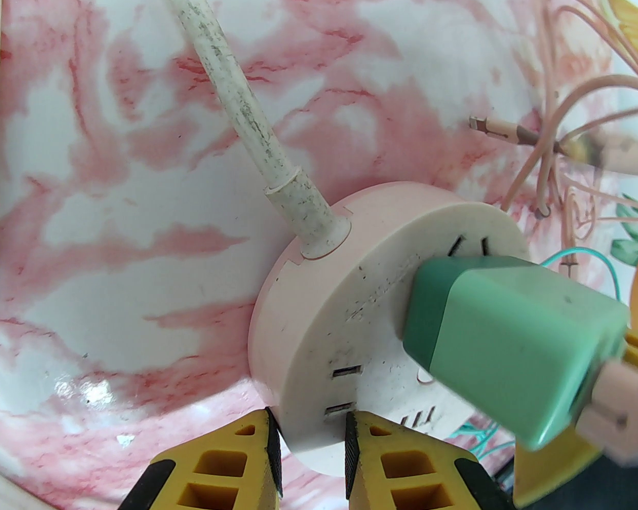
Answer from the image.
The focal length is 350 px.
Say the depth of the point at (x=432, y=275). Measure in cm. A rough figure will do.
about 8 centimeters
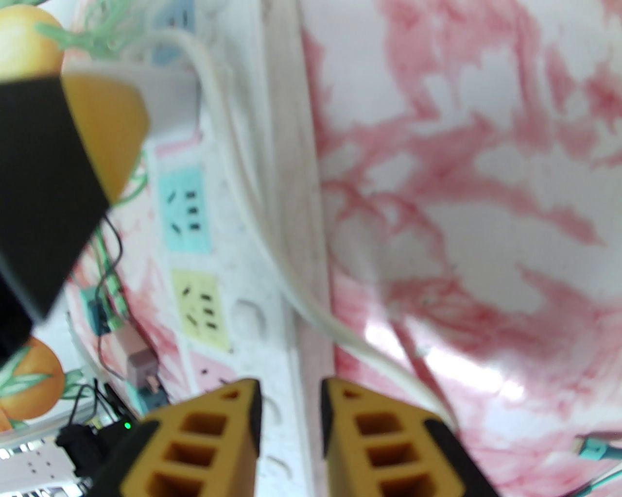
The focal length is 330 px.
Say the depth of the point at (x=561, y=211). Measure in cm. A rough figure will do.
about 7 centimeters
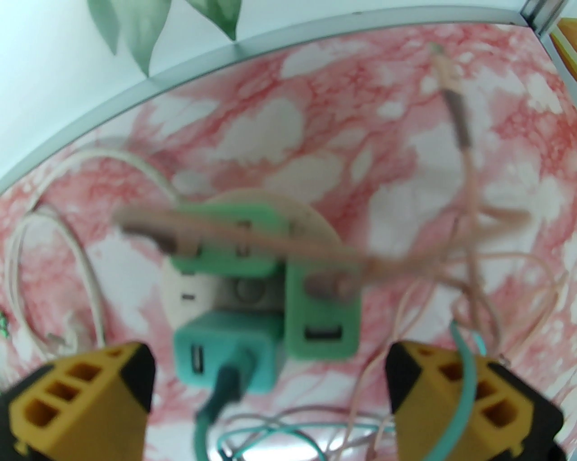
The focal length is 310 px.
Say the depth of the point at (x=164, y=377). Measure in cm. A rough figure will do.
about 18 centimeters
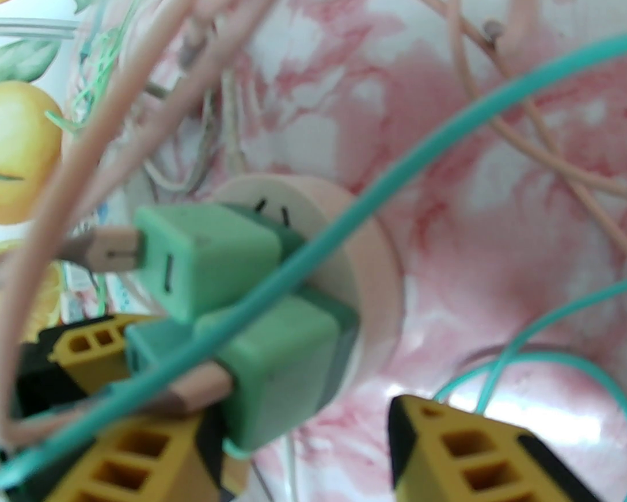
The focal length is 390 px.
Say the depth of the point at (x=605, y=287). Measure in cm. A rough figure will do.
about 9 centimeters
